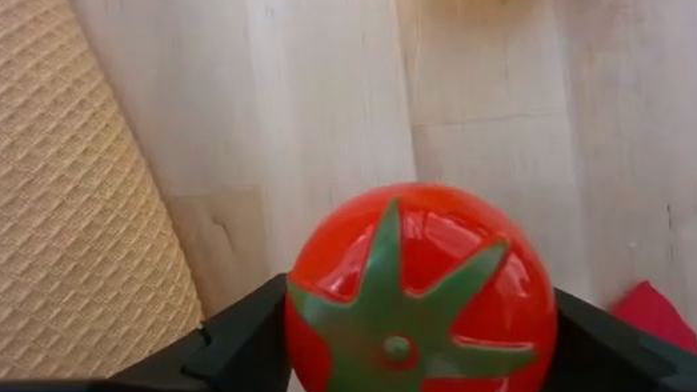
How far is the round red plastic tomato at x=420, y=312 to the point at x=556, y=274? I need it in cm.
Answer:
8.7 centimeters
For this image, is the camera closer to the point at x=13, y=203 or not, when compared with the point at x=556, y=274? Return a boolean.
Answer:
true
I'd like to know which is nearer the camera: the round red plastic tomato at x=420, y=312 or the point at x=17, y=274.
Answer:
the round red plastic tomato at x=420, y=312
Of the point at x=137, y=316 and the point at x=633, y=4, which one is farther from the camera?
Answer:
the point at x=633, y=4
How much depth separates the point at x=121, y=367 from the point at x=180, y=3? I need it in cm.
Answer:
3.9 centimeters
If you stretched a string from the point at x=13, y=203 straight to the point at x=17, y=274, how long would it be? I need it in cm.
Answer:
1.7 centimeters
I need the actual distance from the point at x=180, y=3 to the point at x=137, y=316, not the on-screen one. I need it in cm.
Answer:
10.1 centimeters
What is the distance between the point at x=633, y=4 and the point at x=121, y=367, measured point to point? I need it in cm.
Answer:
20.0 centimeters
